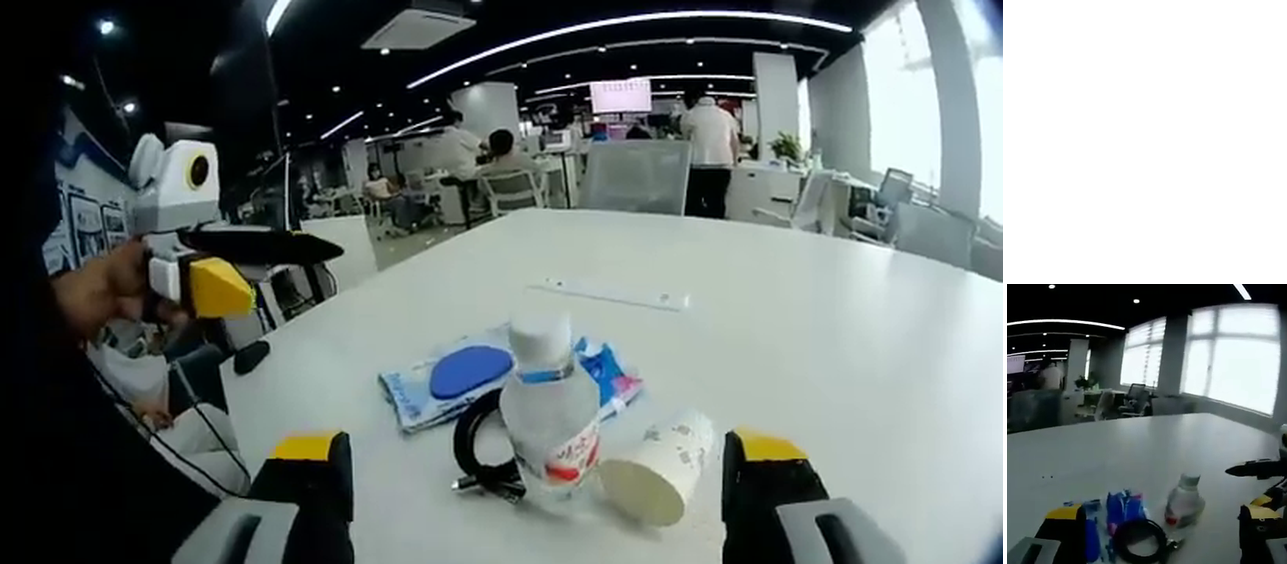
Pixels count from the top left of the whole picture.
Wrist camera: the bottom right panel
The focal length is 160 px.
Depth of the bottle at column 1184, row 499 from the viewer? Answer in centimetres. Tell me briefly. Estimated at 28.0 centimetres.
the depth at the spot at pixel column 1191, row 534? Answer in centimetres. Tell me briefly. 28.2 centimetres from the camera.
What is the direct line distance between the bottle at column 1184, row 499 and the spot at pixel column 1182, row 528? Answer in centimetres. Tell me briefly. Approximately 9.5 centimetres.
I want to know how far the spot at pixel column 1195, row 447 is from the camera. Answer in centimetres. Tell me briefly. Somewhere near 70.7 centimetres.
